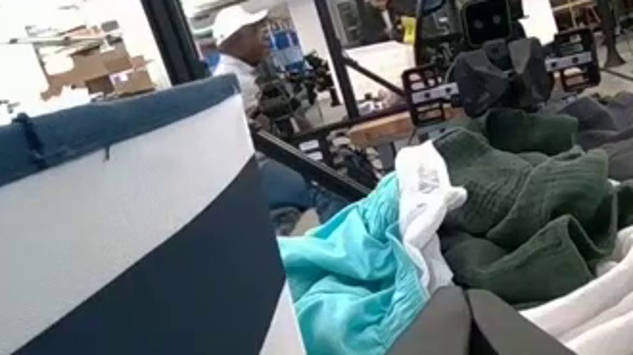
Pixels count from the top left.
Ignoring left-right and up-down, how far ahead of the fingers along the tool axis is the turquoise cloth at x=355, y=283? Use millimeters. 327 mm
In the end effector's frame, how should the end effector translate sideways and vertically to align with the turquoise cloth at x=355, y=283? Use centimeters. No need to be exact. 5 cm left and 15 cm down
